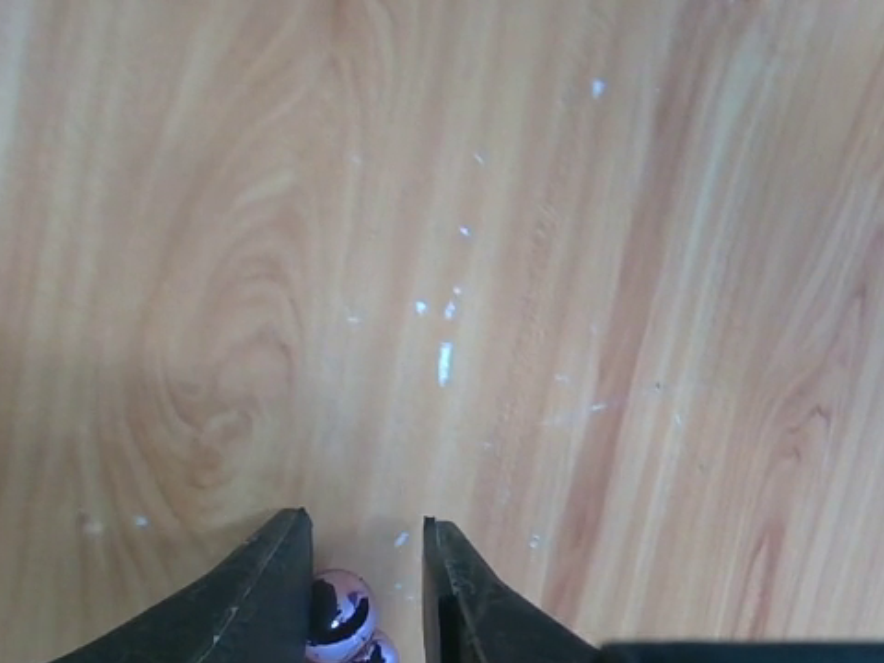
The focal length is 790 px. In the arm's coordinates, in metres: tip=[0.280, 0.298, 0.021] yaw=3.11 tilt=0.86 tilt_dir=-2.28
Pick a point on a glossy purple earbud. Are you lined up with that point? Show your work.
Glossy purple earbud: at (339, 593)
Going straight down, the gripper lands at: (333, 518)
Gap right in the image ≈ -0.003 m
Gap up in the image ≈ -0.014 m
Image right, in the arm's axes = (cos(yaw), sin(yaw)) = (cos(3.11), sin(3.11)) = (-1.000, 0.032)
Image up, in the arm's axes = (-sin(yaw), cos(yaw)) = (-0.032, -1.000)
Move = gap right × image right + gap up × image up = -0.003 × (-1.000, 0.032) + (-0.014) × (-0.032, -1.000) = (0.003, 0.014) m
Target = tip + move = (0.280, 0.298) + (0.003, 0.014) = (0.283, 0.312) m
Distance to move = √(0.003² + 0.014²) = 0.014 m
Lined up (within 0.02 m)? 0.014 < 0.02, so yes
